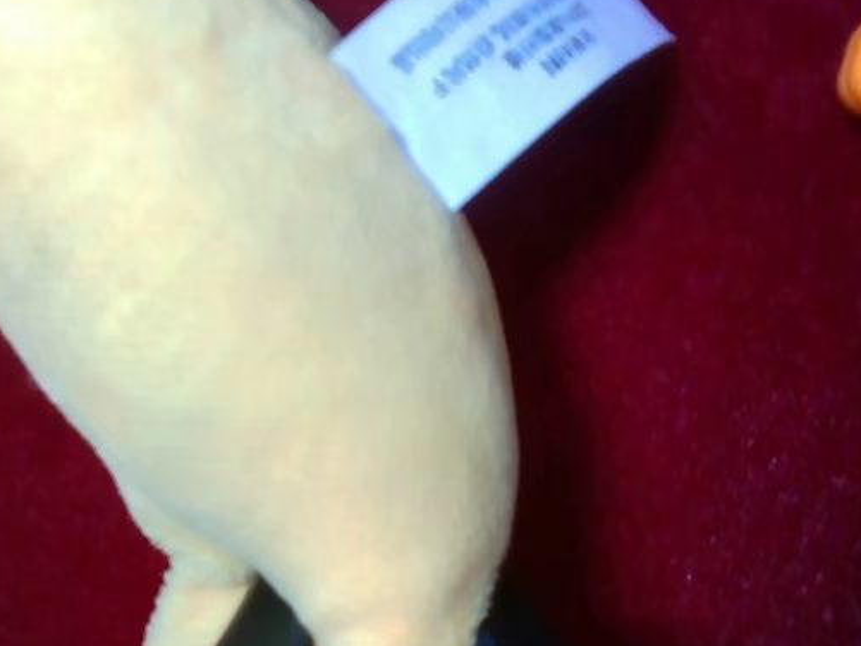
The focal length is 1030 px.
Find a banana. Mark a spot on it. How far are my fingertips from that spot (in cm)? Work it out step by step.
Where the fingertips would meet: pixel (376, 633), depth ≈ 12.0 cm
Banana: pixel (220, 292), depth ≈ 8.8 cm
Ahead = object depth − fingertip depth = 8.8 − 12.0 = -3.2 cm
Right of the fingertips ≈ -1.4 cm
Down from the fingertips ≈ -3.7 cm
Straight-line distance = √(ahead² + right² + down²) = √((-3.2)² + (-1.4)² + (-3.7)²) = 5.1 cm
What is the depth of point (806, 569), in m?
0.13
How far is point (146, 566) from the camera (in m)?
0.14
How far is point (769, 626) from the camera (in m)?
0.13
